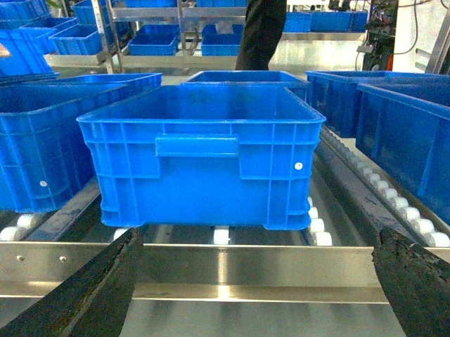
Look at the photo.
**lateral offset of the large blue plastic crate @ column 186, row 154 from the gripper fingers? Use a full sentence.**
The lateral offset of the large blue plastic crate @ column 186, row 154 from the gripper fingertips is 6.7 centimetres to the left.

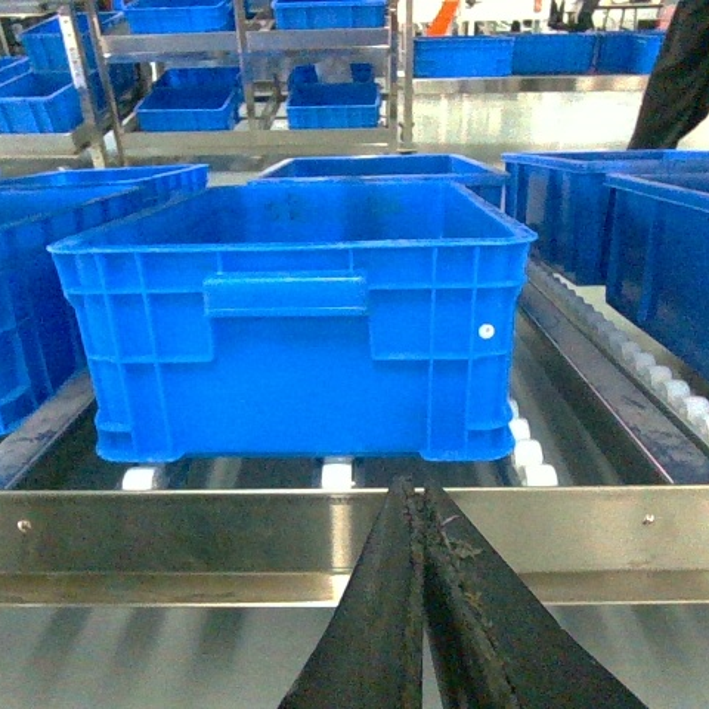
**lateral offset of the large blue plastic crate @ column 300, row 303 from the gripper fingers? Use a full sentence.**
The lateral offset of the large blue plastic crate @ column 300, row 303 from the gripper fingertips is 4.6 centimetres to the left.

